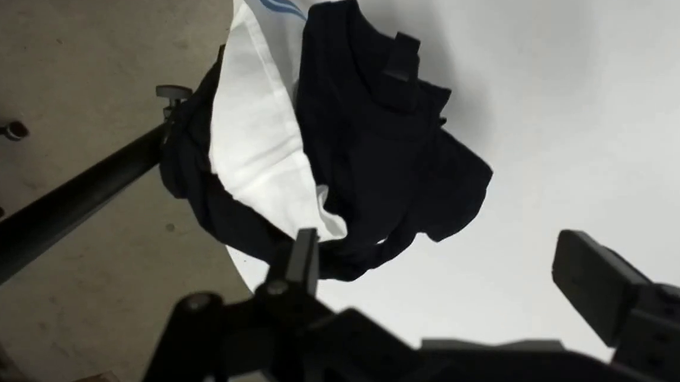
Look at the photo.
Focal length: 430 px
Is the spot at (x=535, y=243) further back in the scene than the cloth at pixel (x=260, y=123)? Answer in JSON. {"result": true}
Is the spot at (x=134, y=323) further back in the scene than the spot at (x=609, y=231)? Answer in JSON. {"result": true}
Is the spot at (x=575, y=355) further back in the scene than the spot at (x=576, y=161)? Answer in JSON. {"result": false}
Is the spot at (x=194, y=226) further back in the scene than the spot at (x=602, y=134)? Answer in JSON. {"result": true}
